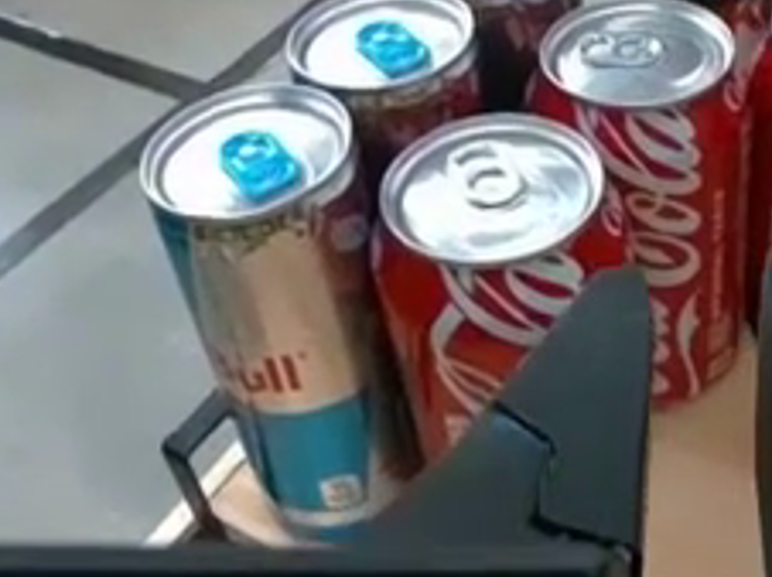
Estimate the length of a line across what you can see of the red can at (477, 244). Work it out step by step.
Real size ≈ 6.7 cm
Edge pixels: (392, 336), (580, 137)
Size in the image = √((580 − 392)² + (336 − 137)²) = 274 px
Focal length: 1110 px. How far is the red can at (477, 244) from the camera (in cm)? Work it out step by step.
Depth = focal length × real size ÷ size in the image = 1110 × 6.7 ÷ 274 = 27.1 cm
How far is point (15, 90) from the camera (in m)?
2.361
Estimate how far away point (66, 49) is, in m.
2.473
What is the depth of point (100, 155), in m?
2.160
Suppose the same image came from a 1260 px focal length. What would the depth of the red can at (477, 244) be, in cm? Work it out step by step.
Depth = focal length × real size ÷ size in the image = 1260 × 6.7 ÷ 274 = 30.8 cm
